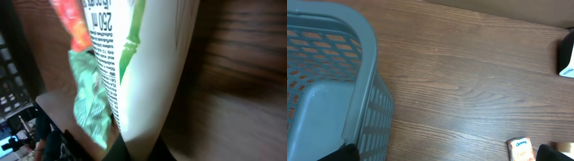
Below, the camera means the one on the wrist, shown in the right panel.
### am i left of the grey slotted basket located at (357, 88)
no

### How far should I advance the hand so its fingertips are level with the grey slotted basket located at (357, 88)?
roughly 3 in

